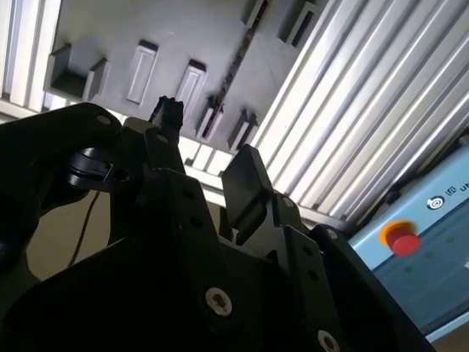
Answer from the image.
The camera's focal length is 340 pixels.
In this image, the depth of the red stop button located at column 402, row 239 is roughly 339 millimeters.
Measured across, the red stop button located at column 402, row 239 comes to 27 millimeters.
